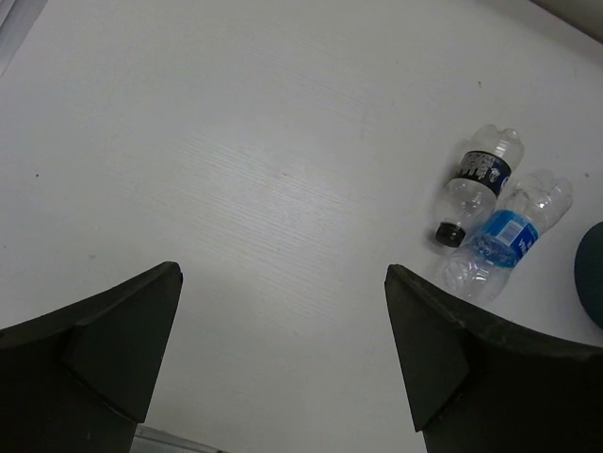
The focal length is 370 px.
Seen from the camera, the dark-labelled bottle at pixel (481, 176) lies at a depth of 16 inches.
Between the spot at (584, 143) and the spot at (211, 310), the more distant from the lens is the spot at (584, 143).
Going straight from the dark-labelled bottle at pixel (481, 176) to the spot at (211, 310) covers 13 inches.
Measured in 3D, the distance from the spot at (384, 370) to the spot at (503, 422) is 15 inches.
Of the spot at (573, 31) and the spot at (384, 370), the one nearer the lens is the spot at (384, 370).
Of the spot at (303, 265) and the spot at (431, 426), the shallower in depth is the spot at (431, 426).
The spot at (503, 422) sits 3 inches from the camera.
